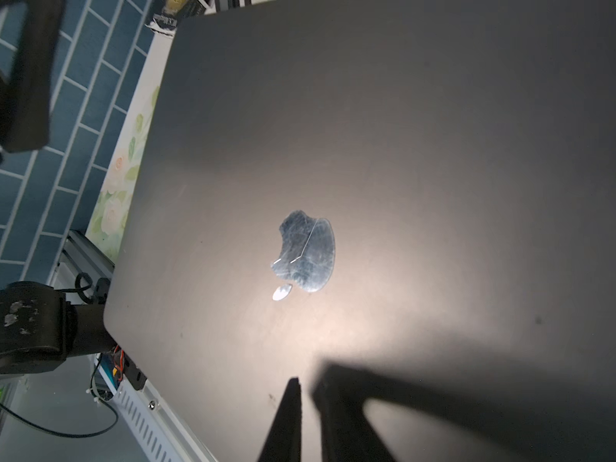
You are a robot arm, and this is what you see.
Depth check: which is nearer the camera, the spot at column 149, row 424 or the spot at column 489, row 243?
Answer:
the spot at column 489, row 243
From the spot at column 87, row 77, how far is the spot at column 201, row 239? Round it.
Answer:
about 0.58 m
Range to the spot at column 426, row 158? Round it.
Answer:
about 0.09 m
Depth comparison between the spot at column 93, row 335 and the spot at column 264, row 179: which is farther?
Answer:
the spot at column 93, row 335
Estimate the distance between the camera and the spot at column 201, row 239. Round it.
Answer:
about 0.15 m
Taking depth into account, what's the distance between the spot at column 93, row 335 and the spot at column 489, row 243? Round it.
Answer:
about 0.43 m
The spot at column 149, row 424 and the spot at column 264, row 179: distance? Round it.
Answer:
about 0.36 m
How far from the camera would you say the spot at column 87, row 77 is? Round it.
Answer:
about 0.50 m
